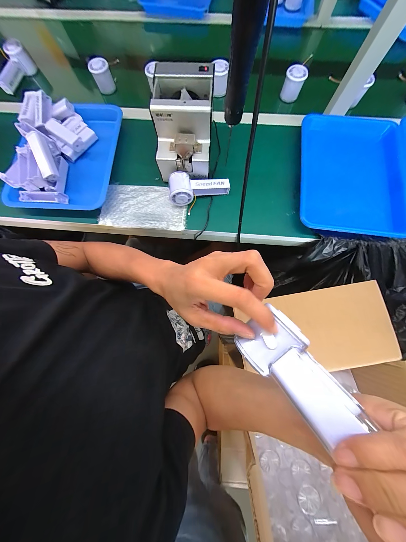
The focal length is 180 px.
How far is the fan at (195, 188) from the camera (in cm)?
43.6
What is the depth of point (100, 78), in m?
0.509
